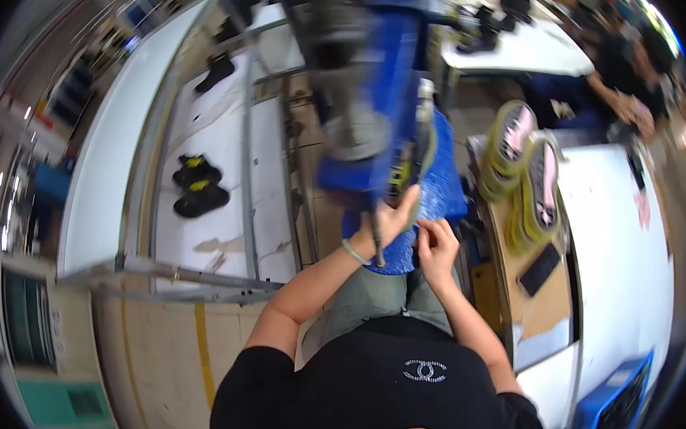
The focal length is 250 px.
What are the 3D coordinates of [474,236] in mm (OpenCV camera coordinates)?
(669, 113, 1130)

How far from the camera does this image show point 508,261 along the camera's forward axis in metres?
0.531

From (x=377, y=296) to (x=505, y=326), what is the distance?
0.377m

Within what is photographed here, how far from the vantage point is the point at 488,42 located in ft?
2.352

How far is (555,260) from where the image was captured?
1.569 feet

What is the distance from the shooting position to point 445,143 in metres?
0.519

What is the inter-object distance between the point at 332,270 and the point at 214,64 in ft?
3.652

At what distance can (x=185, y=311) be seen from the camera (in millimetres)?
1305

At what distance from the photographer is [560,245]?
0.495 metres

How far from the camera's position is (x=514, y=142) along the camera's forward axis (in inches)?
19.45

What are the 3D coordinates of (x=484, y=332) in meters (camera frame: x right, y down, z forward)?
(0.249, 0.208, 0.345)

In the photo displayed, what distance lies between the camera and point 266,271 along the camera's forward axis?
3.415 feet

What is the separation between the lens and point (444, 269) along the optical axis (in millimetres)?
389

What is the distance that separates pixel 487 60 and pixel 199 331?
2.216m

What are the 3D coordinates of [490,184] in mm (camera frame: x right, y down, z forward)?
(371, -72, 537)
